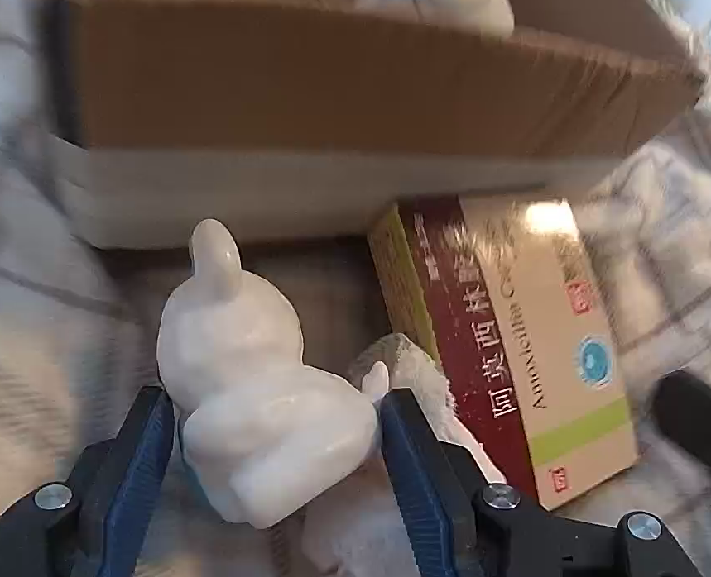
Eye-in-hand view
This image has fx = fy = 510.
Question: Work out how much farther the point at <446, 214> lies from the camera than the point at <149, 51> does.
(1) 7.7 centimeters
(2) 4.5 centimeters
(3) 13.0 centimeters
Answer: 1

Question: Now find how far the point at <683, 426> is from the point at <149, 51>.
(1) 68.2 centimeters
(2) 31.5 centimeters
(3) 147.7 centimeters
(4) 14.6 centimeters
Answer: 4

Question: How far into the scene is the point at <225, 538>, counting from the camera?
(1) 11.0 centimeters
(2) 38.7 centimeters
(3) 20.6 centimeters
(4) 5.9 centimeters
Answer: 1

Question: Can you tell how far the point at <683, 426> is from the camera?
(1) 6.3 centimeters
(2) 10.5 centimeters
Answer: 2

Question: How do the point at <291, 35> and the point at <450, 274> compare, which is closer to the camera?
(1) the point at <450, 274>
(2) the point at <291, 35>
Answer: 2

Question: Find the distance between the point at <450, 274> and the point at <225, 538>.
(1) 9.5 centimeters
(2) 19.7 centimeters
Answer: 1

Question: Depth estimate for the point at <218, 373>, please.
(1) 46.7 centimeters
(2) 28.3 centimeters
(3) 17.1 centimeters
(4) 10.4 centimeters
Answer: 4

